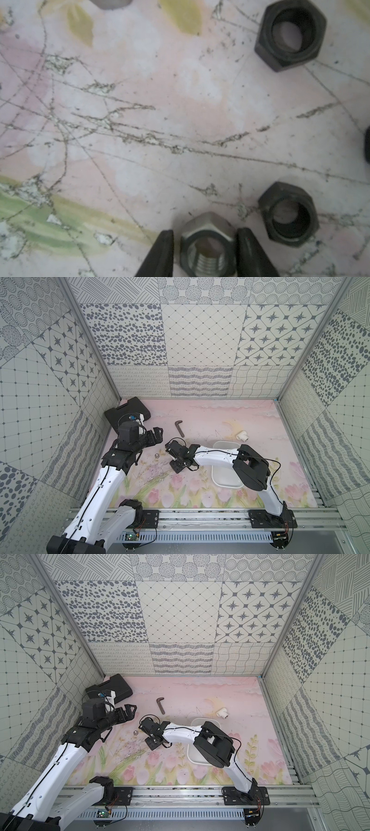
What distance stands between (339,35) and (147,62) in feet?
0.281

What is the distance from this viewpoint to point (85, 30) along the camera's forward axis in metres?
0.102

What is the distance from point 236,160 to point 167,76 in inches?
1.89

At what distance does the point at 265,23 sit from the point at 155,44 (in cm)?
4.9

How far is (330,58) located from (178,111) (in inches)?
2.75

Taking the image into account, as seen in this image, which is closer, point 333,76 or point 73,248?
point 333,76

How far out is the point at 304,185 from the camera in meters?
0.091

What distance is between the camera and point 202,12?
0.092 m

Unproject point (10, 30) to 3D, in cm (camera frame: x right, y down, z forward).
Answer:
(-8.7, -5.1, 10.9)

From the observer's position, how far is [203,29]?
0.302ft

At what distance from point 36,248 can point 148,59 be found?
4.14 inches

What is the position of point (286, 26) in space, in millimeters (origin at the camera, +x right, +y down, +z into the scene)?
(44, -45, 85)

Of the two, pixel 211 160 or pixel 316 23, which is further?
pixel 211 160

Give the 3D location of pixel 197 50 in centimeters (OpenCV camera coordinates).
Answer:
(0.6, -3.8, 9.3)

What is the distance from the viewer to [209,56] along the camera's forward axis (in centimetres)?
9.3

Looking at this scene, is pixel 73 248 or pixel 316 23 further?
pixel 73 248

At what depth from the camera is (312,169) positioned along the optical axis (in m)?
0.089

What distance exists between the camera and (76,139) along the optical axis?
0.108 m

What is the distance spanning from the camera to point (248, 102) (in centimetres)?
9.2

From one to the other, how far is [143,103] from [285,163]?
0.229 ft

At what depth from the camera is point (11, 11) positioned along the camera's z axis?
0.354ft
